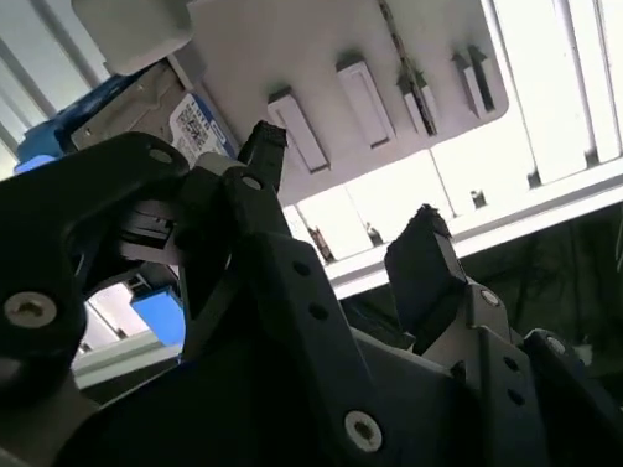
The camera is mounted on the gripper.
The disk at (150,114) is how far from the camera, in inches? 8.8 inches
Compute the depth of the surface at (382,213) in camera coordinates. I need it in inches. 14.2 inches
What is the depth value of the surface at (587,218), in inches? 51.2 inches
So which is further, the surface at (152,317) or the surface at (63,414)? The surface at (152,317)
Estimate the extra distance from the camera to the surface at (6,94) compared with the surface at (420,219). I need it in inches. 6.7 inches
Depth of the surface at (108,9) from the viewer, in inches? 6.0 inches
